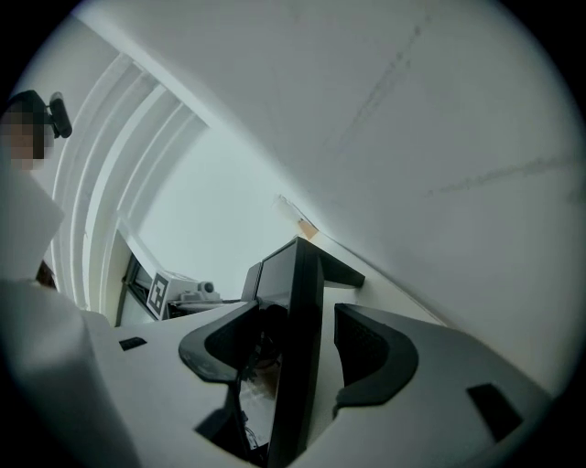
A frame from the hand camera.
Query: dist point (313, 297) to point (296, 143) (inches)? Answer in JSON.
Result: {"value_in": 4.5}
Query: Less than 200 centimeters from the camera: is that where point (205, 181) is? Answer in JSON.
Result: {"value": true}
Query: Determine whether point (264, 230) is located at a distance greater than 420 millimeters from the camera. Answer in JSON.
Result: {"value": true}
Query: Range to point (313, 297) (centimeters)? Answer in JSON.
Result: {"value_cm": 9.7}
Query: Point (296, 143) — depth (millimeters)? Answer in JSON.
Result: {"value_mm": 92}
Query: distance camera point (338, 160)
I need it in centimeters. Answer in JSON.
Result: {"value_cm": 6.9}
